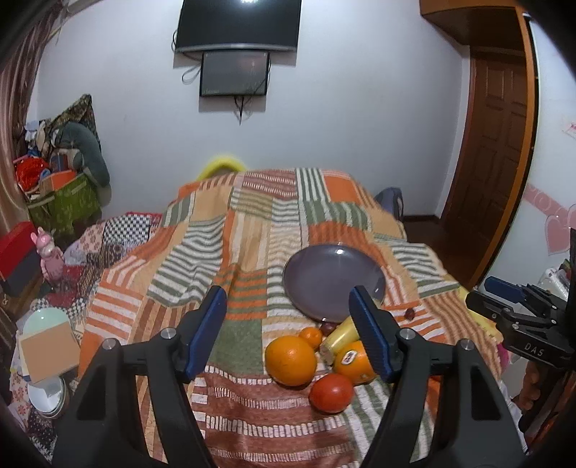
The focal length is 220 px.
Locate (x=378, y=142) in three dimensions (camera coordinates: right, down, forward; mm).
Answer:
(684, -683, 1495)

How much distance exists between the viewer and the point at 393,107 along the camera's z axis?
1.357 m

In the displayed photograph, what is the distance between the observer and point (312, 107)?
4.180 feet

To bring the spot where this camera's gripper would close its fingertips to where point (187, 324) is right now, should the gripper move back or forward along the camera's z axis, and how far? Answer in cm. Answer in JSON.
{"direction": "back", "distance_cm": 5.2}

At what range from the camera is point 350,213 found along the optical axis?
2.043 feet

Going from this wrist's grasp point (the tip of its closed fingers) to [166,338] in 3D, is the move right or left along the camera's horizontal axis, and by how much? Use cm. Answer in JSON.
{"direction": "left", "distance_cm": 4.6}

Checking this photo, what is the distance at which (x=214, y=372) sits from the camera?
21.4 cm

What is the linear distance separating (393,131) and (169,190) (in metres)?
1.713

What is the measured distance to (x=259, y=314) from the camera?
0.335 m

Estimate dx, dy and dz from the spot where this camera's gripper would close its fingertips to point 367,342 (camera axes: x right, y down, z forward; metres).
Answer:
(0.034, 0.013, -0.048)

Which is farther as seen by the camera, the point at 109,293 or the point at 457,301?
the point at 457,301

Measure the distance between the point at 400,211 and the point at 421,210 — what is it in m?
0.693

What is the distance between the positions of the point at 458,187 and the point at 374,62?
4.677 ft

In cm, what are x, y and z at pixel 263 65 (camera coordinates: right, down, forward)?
(-14.8, -96.2, 100.5)

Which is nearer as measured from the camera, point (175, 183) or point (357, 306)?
point (357, 306)

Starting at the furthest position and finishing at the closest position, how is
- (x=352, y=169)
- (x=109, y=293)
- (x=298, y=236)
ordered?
1. (x=352, y=169)
2. (x=298, y=236)
3. (x=109, y=293)

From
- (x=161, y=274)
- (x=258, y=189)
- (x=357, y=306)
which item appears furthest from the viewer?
(x=258, y=189)

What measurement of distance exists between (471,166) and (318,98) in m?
1.574

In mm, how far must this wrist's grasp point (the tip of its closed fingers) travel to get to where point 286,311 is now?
226

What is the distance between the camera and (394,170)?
1656 mm

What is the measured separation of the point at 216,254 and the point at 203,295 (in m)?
0.136

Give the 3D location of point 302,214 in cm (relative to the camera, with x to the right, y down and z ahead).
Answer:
(3.9, -5.1, 62.2)

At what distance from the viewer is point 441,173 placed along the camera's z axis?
1789 millimetres

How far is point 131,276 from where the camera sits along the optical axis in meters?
0.310

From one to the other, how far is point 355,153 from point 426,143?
75.5 centimetres

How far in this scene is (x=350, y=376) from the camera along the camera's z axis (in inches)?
8.45

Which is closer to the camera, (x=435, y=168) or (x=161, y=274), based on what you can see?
(x=161, y=274)
